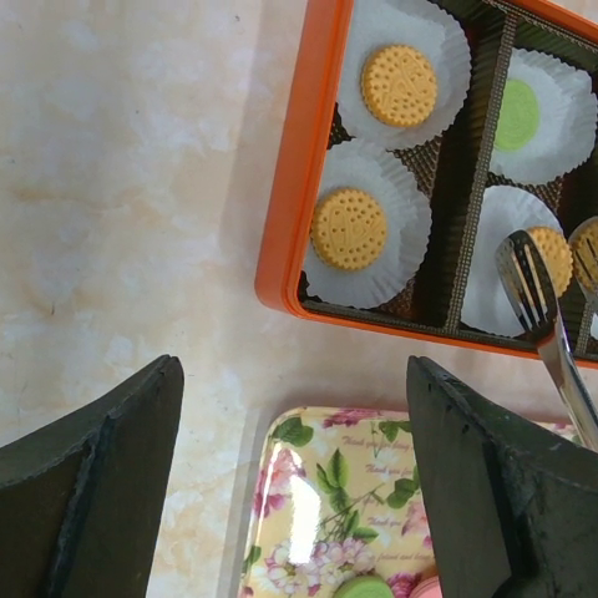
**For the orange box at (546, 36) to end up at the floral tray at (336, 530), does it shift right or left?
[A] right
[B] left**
[B] left

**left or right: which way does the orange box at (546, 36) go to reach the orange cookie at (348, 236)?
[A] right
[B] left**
[B] left

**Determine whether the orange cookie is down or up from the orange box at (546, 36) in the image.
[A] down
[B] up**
[A] down

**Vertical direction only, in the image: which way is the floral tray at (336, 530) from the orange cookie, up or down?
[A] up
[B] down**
[B] down

